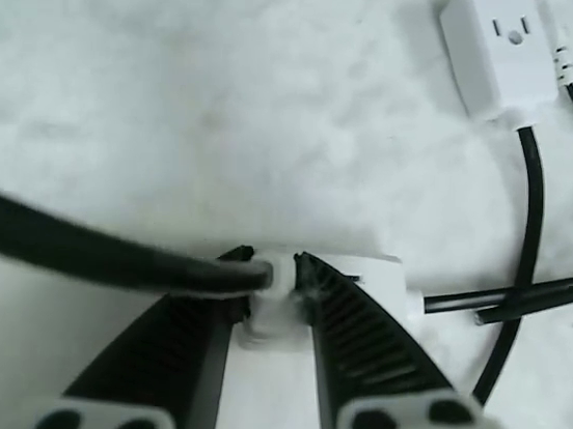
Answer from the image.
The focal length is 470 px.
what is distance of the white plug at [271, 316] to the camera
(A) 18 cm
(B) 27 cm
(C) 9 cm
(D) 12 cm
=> D
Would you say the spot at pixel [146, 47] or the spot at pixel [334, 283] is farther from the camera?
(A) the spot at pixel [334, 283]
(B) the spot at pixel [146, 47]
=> B
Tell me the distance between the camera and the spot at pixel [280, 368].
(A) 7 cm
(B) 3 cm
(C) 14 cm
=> C
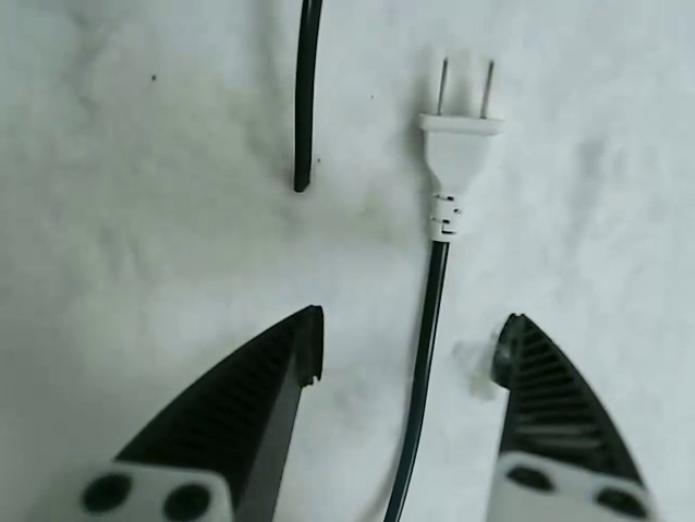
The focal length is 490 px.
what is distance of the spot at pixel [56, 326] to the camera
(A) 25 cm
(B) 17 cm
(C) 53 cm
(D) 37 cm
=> B
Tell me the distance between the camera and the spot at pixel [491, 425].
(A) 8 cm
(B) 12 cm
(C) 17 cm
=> C
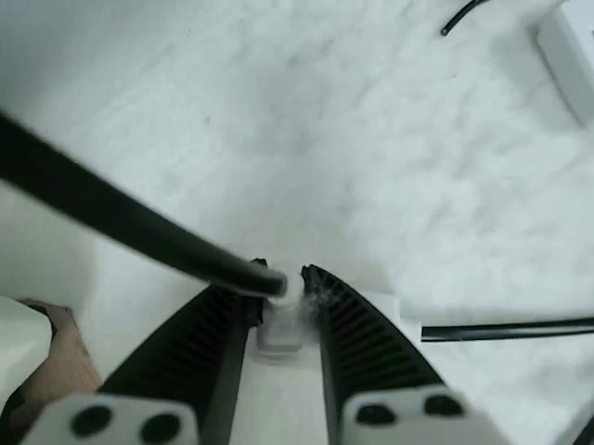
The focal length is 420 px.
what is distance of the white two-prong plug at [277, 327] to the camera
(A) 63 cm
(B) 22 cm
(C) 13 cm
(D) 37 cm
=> C
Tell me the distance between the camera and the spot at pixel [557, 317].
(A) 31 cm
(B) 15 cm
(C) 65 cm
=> B
